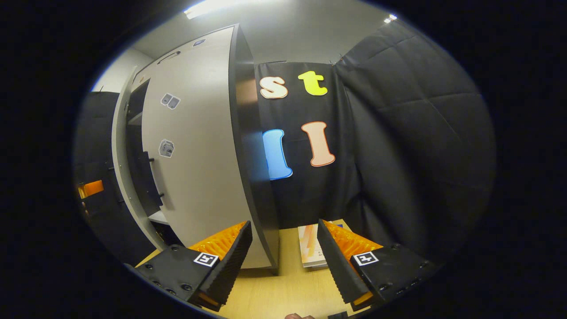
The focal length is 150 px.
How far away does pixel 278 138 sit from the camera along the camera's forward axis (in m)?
0.788

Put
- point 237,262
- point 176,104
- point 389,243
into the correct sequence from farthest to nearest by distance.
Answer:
point 389,243 → point 176,104 → point 237,262

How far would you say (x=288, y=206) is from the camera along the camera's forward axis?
2.711 ft

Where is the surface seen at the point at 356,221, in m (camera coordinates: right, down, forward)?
(0.538, 0.498, 0.884)

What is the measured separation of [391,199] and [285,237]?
0.663m

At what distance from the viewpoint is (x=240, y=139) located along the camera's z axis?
0.898 feet

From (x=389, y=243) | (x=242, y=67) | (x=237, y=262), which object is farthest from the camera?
(x=389, y=243)

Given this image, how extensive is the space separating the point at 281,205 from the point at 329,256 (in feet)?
2.480

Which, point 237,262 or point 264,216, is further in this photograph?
point 264,216

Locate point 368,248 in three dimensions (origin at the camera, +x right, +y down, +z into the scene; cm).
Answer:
(6.5, 7.6, 7.7)

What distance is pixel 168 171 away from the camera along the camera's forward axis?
248 millimetres

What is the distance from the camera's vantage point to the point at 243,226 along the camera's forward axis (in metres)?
0.131

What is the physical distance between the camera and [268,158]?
765 mm

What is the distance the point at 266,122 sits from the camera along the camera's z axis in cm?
81.7

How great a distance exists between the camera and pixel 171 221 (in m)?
0.265

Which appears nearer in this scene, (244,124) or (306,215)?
(244,124)

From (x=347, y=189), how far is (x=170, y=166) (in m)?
0.988

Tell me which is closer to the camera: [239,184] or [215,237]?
[215,237]

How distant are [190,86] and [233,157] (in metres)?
0.227

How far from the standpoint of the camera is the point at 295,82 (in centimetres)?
87.7

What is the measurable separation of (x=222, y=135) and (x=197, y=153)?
7.0 centimetres

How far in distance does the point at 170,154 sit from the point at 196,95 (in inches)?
6.39

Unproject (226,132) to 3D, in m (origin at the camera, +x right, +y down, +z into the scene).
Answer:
(-0.120, -0.070, 0.266)
